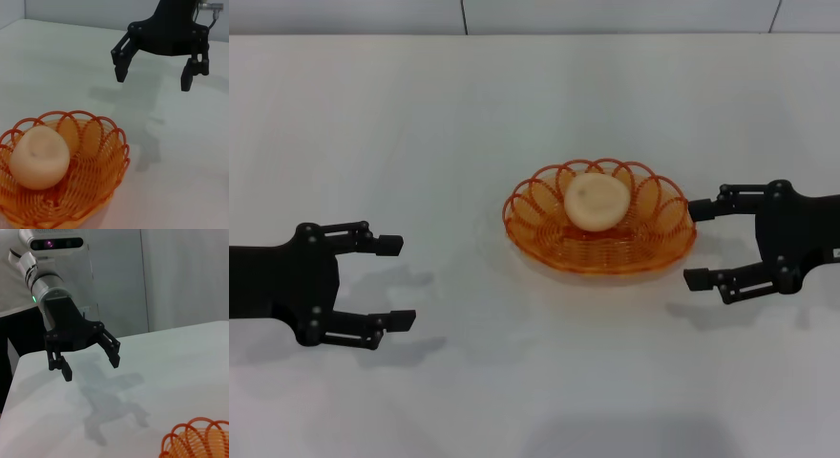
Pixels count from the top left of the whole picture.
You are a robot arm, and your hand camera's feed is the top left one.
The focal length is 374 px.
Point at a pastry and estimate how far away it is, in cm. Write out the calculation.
Pixel: (40, 157)
Endpoints: (21, 184), (59, 134)
Size in the image = √((59 − 21)² + (184 − 134)²) = 63 px
True size ≈ 6.2 cm
Distance from the camera = focal length × true size / size in the image = 374 × 6.2 / 63 = 36.8 cm
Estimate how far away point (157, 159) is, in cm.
43.2
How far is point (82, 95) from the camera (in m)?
0.570
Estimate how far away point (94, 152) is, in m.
0.409
